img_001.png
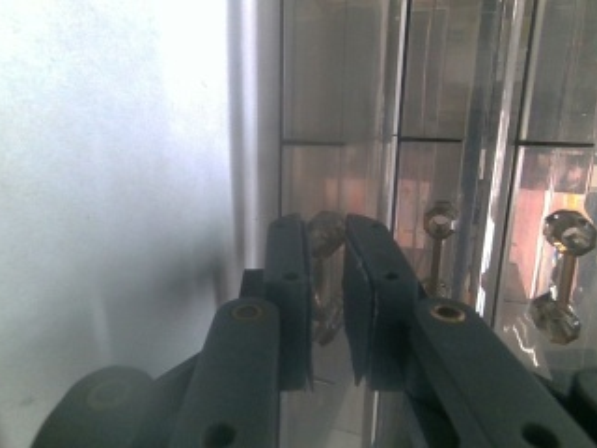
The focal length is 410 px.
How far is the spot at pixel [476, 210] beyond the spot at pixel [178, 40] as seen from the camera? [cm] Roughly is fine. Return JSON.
{"estimate_cm": 3}
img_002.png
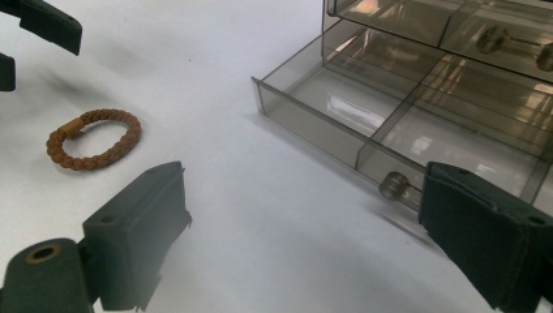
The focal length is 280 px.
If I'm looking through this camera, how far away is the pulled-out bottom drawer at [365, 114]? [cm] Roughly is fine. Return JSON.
{"estimate_cm": 19}
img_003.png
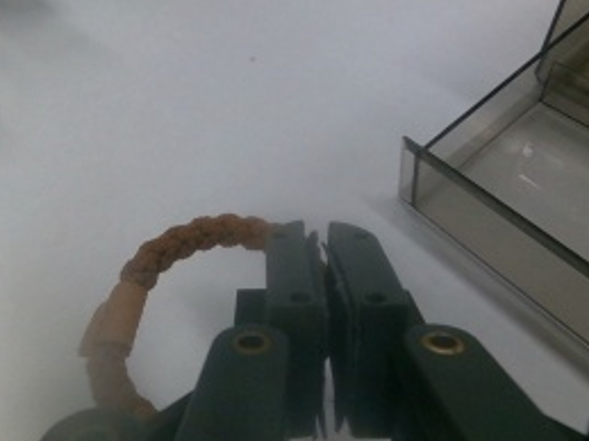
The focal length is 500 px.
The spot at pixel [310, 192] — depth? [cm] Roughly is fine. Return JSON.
{"estimate_cm": 18}
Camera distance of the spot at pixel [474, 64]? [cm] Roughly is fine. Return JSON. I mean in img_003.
{"estimate_cm": 20}
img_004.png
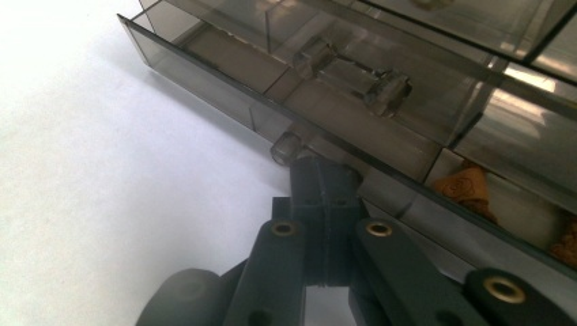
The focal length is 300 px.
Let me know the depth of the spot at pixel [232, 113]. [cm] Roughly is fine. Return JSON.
{"estimate_cm": 14}
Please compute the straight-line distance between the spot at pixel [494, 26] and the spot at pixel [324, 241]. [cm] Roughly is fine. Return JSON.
{"estimate_cm": 6}
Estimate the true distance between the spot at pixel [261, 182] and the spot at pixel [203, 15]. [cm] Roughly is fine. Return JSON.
{"estimate_cm": 7}
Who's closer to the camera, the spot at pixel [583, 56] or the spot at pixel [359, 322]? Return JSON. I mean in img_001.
{"estimate": "spot at pixel [359, 322]"}
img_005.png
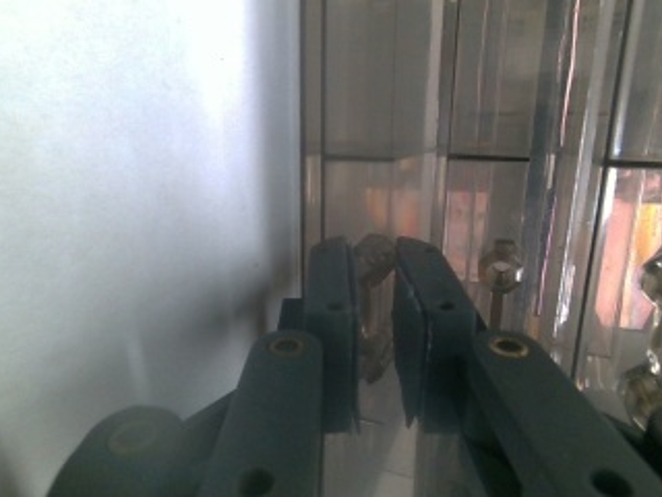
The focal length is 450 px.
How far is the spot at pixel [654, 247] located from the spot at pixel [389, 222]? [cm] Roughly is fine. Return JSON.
{"estimate_cm": 5}
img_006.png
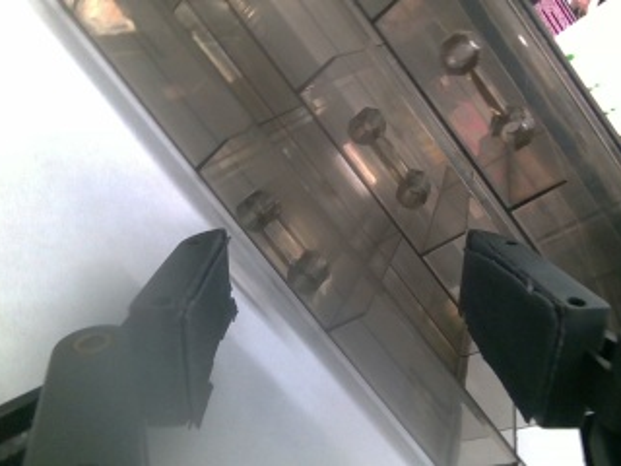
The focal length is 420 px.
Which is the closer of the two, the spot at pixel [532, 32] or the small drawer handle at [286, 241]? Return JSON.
{"estimate": "spot at pixel [532, 32]"}
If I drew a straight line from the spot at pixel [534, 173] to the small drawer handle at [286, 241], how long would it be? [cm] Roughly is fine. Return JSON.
{"estimate_cm": 8}
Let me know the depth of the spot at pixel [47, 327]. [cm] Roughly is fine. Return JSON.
{"estimate_cm": 9}
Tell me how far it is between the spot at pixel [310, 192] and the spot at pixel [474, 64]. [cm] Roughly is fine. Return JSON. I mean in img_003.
{"estimate_cm": 9}
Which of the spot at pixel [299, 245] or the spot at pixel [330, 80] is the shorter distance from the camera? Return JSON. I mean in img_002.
{"estimate": "spot at pixel [299, 245]"}
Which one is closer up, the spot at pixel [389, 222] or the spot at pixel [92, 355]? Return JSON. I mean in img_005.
{"estimate": "spot at pixel [92, 355]"}
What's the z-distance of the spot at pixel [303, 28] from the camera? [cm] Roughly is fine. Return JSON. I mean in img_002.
{"estimate_cm": 26}
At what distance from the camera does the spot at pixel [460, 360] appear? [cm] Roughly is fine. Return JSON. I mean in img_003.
{"estimate_cm": 6}
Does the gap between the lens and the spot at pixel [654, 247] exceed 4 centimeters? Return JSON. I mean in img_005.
{"estimate": true}
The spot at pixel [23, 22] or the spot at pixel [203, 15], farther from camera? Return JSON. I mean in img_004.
{"estimate": "spot at pixel [23, 22]"}
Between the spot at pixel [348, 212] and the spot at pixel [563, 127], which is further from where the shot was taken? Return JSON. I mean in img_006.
{"estimate": "spot at pixel [348, 212]"}
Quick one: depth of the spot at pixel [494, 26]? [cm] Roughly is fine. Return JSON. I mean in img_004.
{"estimate_cm": 6}
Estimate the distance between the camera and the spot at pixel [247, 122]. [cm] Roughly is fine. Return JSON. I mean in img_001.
{"estimate_cm": 12}
